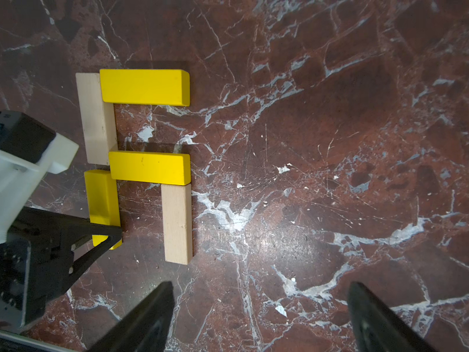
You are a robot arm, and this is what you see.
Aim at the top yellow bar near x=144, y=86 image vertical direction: up
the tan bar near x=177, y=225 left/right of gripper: left
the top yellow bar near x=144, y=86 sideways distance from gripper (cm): left by 11.6
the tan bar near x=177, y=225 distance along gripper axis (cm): 11.3
